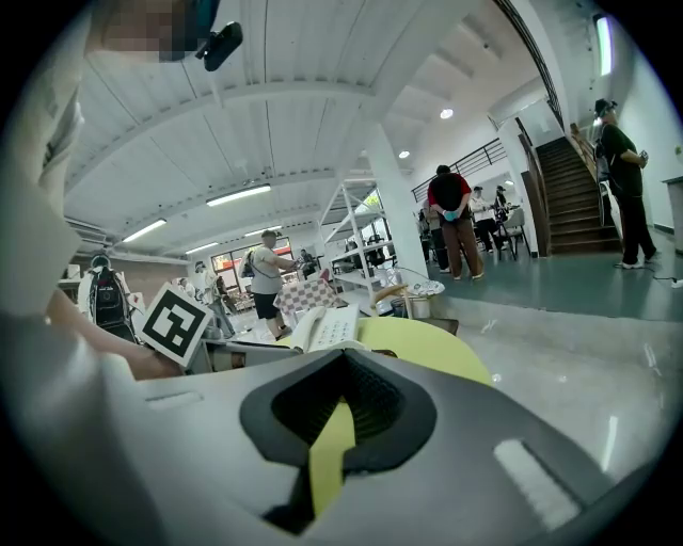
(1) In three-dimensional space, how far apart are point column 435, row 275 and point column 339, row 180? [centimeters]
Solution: Roughly 260.7 centimeters in a straight line.
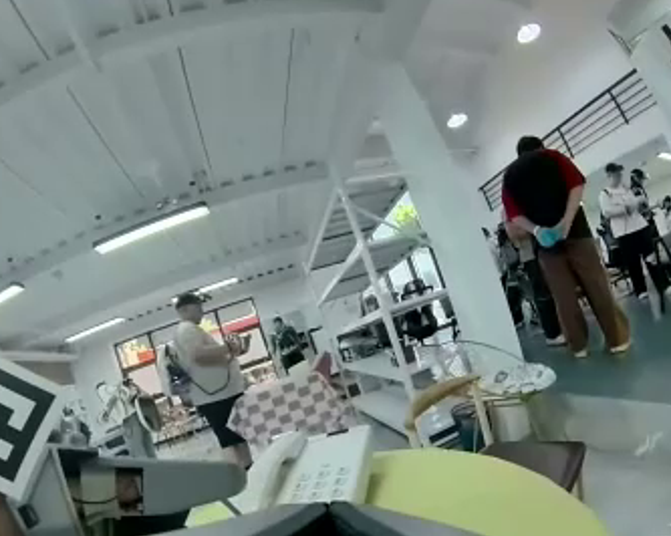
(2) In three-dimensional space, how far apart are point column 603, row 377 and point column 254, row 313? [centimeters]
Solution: Roughly 470.4 centimeters in a straight line.
